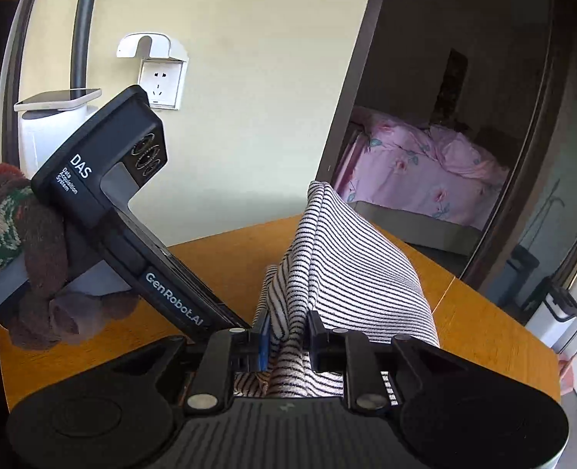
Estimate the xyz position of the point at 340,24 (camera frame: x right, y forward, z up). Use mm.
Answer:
(99, 439, 409)

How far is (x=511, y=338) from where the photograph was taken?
1.034 ft

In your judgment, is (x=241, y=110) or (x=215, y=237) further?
(x=241, y=110)

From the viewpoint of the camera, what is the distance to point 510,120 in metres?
2.24

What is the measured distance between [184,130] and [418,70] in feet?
10.86

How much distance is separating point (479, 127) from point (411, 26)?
1425 millimetres

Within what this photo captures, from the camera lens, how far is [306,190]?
23.90 inches

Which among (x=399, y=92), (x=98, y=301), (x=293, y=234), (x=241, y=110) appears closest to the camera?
(x=98, y=301)

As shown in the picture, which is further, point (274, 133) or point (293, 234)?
point (274, 133)

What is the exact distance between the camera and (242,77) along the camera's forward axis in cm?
47.7

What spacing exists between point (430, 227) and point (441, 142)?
1.673ft

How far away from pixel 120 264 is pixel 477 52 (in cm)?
416.2

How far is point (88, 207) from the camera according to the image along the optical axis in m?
0.12

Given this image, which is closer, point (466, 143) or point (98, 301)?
point (98, 301)

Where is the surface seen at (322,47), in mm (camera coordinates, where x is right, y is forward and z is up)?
(65, 463, 361)

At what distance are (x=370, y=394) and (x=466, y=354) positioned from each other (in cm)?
30.8

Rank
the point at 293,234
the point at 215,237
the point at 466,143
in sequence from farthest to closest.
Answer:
the point at 466,143, the point at 293,234, the point at 215,237

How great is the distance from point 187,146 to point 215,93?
119 mm

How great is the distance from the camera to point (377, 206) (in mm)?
1407

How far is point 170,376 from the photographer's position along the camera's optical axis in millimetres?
65

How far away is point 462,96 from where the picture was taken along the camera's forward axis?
9.284 feet

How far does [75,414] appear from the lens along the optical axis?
0.04 metres

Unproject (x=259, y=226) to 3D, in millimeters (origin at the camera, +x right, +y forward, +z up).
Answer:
(-42, 416, 12)
